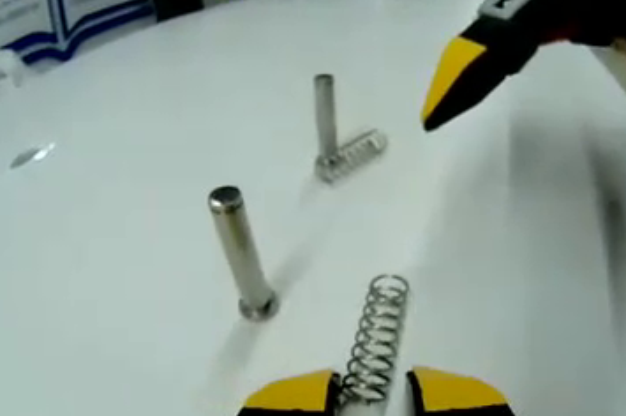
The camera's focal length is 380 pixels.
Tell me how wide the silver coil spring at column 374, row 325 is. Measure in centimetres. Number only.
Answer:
1.7
